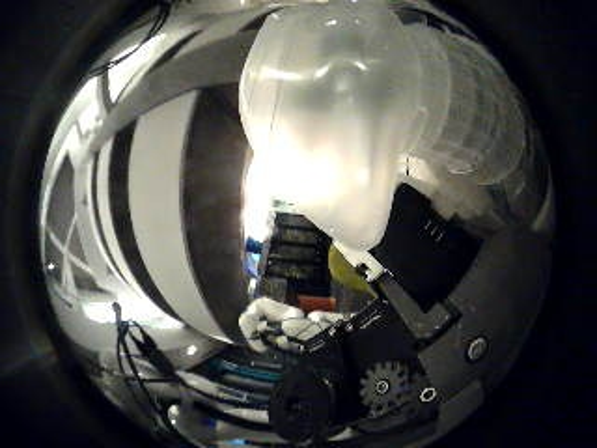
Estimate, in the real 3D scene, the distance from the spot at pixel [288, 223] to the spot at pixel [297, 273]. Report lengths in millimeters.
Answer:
About 1452 mm.
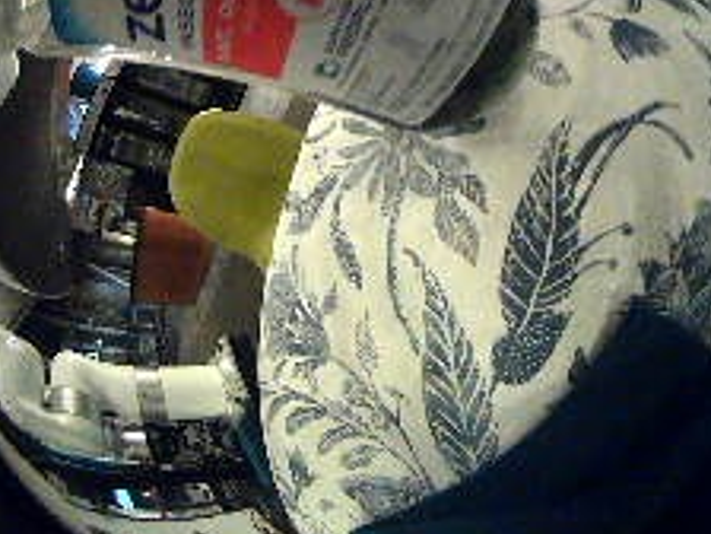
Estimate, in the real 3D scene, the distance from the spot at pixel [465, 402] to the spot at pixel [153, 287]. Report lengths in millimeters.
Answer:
About 2798 mm.
